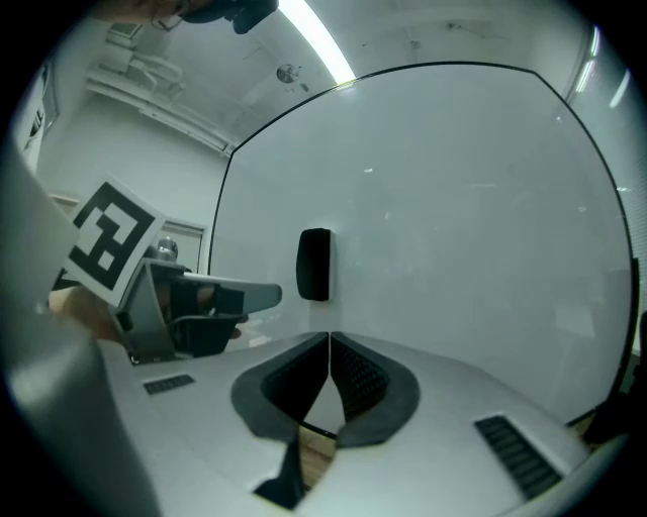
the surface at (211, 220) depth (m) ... 1.683
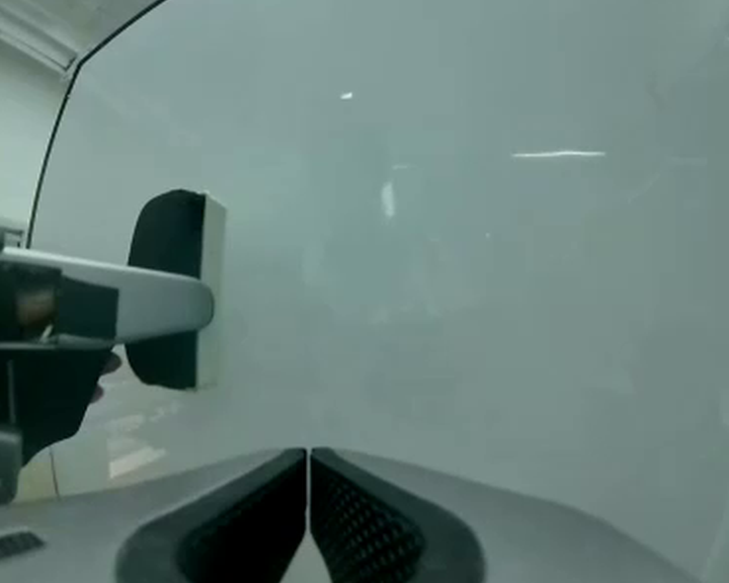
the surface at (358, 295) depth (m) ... 0.190
